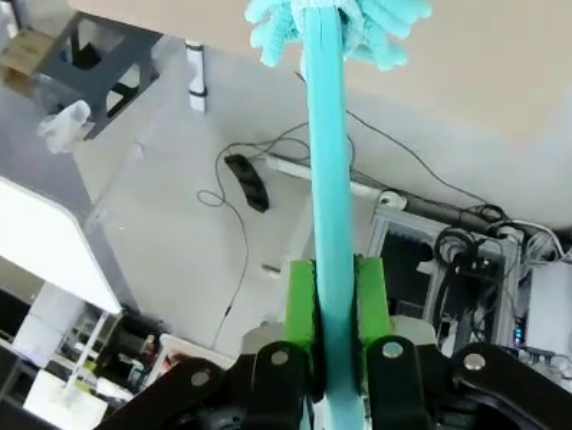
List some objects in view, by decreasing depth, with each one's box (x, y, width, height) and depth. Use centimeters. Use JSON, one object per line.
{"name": "gray plastic step stool", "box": [33, 13, 129, 126], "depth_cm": 167.1}
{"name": "clear plastic bag", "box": [37, 99, 55, 55], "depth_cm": 159.6}

